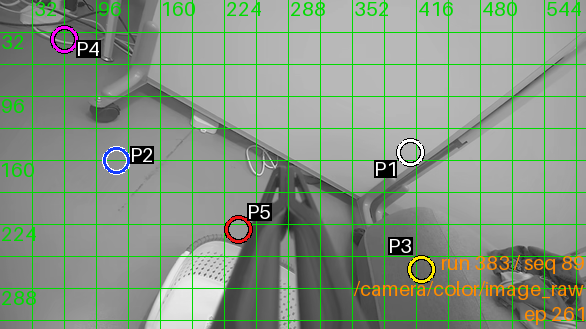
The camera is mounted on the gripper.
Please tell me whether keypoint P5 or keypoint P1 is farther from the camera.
keypoint P1
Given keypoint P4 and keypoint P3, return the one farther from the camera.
keypoint P4
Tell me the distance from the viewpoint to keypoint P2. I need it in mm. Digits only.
546
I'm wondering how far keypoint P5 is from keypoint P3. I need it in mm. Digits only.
465
